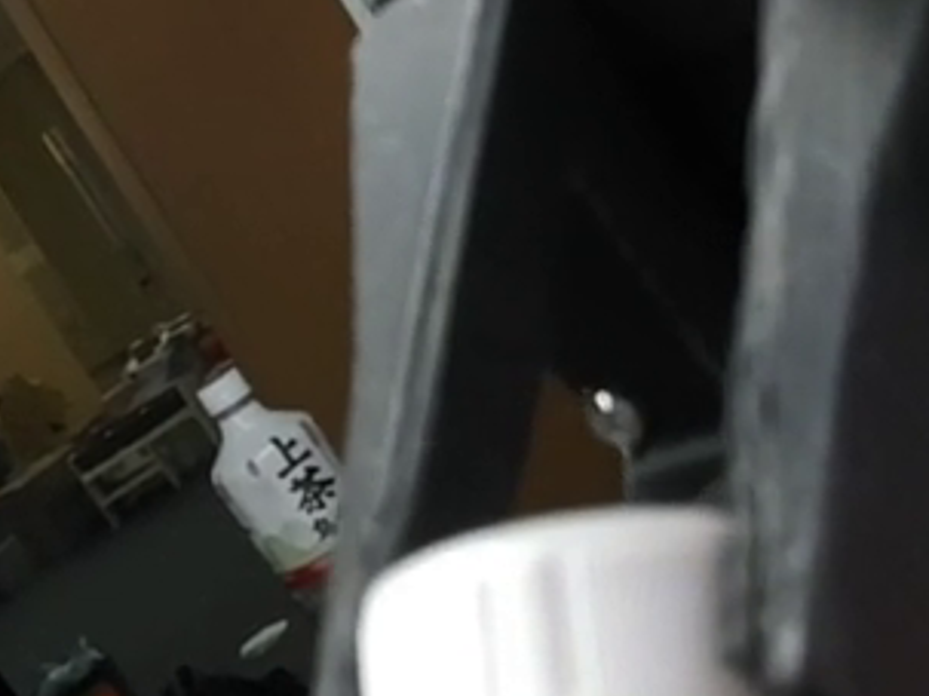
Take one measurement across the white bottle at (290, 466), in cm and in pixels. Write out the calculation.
True size ≈ 7.4 cm
Edges: (230, 512), (326, 440)
Apparent size = √((326 - 230)² + (512 - 440)²) = 120 px
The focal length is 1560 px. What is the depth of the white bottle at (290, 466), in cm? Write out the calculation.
Distance from the camera = focal length × true size / apparent size = 1560 × 7.4 / 120 = 96.2 cm
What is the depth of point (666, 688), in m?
0.080
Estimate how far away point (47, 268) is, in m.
4.737
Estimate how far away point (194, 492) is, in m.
4.581
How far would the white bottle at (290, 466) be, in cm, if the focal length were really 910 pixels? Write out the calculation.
Distance from the camera = focal length × true size / apparent size = 910 × 7.4 / 120 = 56.1 cm
